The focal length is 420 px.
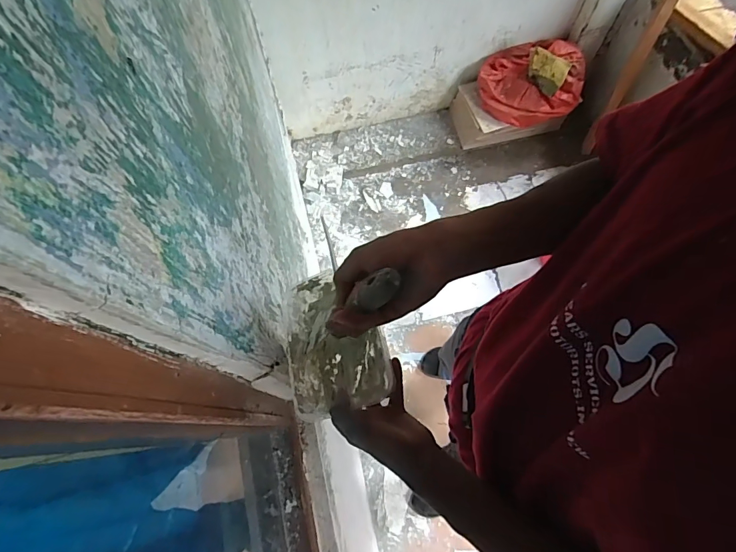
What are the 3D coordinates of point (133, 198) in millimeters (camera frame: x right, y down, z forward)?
(-119, -39, 215)

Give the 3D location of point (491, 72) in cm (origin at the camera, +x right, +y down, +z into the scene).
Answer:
(44.3, -73.3, 152.2)

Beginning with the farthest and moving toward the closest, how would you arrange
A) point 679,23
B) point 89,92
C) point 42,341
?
1. point 679,23
2. point 89,92
3. point 42,341

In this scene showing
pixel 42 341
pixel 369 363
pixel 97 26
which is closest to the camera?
pixel 42 341

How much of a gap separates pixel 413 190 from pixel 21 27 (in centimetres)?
159.5

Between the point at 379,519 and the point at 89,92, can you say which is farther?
the point at 379,519

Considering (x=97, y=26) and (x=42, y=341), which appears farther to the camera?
(x=97, y=26)

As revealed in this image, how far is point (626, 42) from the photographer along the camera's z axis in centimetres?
151.8

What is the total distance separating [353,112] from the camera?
1649 millimetres

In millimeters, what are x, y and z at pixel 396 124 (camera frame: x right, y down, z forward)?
(118, -629, 1755)

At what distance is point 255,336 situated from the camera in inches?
15.40

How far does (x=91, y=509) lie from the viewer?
0.354 metres

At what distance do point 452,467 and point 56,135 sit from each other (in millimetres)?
408

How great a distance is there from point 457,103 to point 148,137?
1.655 m

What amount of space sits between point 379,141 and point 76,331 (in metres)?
1.669

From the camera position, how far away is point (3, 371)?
135 mm

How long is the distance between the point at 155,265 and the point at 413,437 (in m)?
0.316

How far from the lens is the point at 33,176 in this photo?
0.476 feet

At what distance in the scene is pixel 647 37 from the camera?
1.282 meters

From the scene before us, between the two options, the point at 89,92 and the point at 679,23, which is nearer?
the point at 89,92

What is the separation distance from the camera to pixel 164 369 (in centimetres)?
24.3

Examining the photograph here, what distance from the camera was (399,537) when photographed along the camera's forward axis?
4.218 feet

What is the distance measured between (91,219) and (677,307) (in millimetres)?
284
